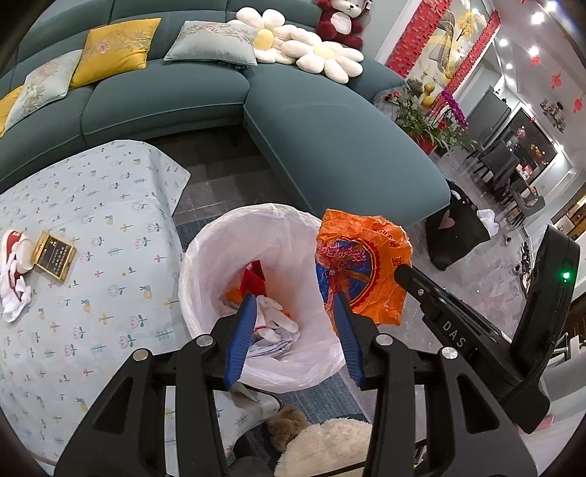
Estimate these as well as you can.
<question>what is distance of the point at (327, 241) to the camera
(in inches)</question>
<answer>7.6 inches from the camera.</answer>
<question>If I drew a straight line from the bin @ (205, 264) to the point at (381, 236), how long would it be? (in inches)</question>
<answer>Looks like 8.8 inches.</answer>
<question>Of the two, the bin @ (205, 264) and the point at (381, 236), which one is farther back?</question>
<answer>The farther one is the bin @ (205, 264).</answer>
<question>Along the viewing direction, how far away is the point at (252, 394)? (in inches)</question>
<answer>About 9.8 inches from the camera.</answer>
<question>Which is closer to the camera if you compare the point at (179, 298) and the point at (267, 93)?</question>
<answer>I'd say the point at (179, 298).</answer>
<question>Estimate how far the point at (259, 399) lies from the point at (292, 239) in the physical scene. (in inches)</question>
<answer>I get 9.9 inches.</answer>
